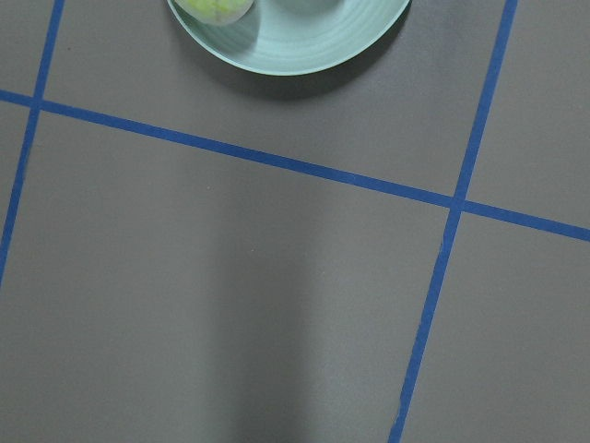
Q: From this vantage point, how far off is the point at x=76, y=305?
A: The camera is 41.3 centimetres from the point at x=76, y=305.
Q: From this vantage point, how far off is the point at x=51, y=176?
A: The camera is 41.1 centimetres from the point at x=51, y=176.
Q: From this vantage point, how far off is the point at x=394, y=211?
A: The camera is 38.2 centimetres from the point at x=394, y=211.
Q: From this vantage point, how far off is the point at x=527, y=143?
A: The camera is 36.9 centimetres from the point at x=527, y=143.
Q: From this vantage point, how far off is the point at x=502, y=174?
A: The camera is 37.2 centimetres from the point at x=502, y=174.
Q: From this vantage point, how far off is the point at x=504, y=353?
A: The camera is 37.7 centimetres from the point at x=504, y=353.
